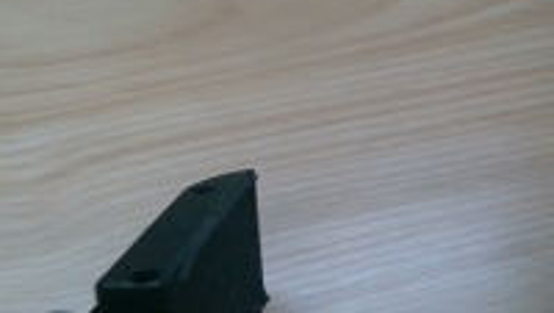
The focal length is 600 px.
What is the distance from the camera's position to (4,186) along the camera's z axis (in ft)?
0.435

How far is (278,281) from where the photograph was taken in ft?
0.385

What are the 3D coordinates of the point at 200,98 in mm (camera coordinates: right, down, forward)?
(-17, -13, 144)

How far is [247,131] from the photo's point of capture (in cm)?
13.8

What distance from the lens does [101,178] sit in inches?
5.22

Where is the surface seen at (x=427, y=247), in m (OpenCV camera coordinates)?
(0.031, 0.019, 0.120)

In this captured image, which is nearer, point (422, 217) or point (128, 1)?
point (422, 217)

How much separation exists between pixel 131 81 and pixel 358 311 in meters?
0.075

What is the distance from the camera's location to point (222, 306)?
82mm

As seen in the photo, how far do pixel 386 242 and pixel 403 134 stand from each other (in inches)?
1.11

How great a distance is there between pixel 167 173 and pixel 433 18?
8.0 centimetres

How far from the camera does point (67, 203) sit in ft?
0.425

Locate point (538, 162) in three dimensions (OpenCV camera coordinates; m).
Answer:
(0.060, 0.001, 0.130)

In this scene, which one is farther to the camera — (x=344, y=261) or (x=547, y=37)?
(x=547, y=37)

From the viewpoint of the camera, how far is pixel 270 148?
13.5 centimetres

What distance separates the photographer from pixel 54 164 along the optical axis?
0.443 feet

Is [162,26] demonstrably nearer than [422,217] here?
No

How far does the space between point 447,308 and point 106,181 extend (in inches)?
2.91

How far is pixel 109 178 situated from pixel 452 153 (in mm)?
74

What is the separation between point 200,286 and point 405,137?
0.074 metres

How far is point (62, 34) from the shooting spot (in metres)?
0.156
